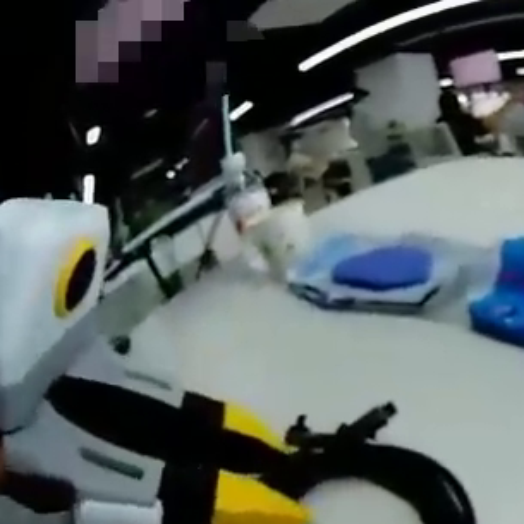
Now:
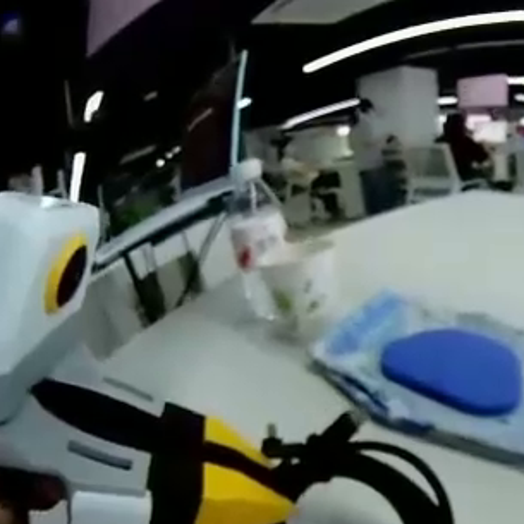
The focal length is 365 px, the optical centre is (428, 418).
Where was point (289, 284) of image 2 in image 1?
[270, 236]
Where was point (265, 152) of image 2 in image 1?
[275, 150]
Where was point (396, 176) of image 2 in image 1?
[402, 159]
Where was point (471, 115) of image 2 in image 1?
[469, 94]
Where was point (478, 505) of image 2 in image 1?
[378, 342]
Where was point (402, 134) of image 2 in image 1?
[405, 119]
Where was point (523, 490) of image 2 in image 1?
[414, 329]
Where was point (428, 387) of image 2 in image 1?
[361, 282]
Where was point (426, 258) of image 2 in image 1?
[396, 212]
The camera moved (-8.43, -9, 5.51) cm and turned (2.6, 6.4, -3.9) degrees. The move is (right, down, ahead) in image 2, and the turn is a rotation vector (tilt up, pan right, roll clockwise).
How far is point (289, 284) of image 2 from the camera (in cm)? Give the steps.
Match in image 1: (270, 236)
Lens distortion: too large to triangulate
Depth by eye ≈ 27.3 cm
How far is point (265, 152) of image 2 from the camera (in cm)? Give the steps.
Match in image 1: (275, 150)
Lens distortion: too large to triangulate
Depth by eye ≈ 409.3 cm
